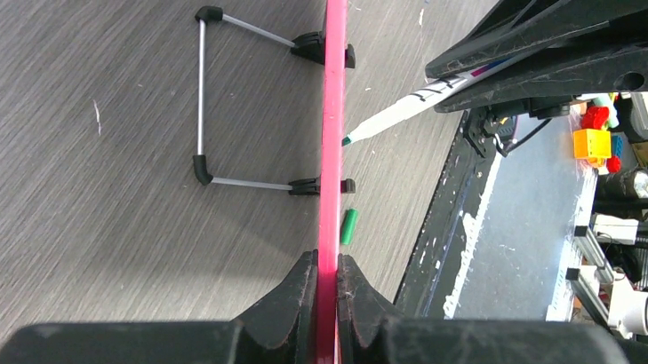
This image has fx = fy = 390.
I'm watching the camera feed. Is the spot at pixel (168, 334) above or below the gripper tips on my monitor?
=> below
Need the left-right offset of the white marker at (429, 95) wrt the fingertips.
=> 5 centimeters right
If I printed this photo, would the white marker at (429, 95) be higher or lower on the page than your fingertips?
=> higher
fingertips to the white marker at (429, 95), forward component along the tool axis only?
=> approximately 8 centimeters
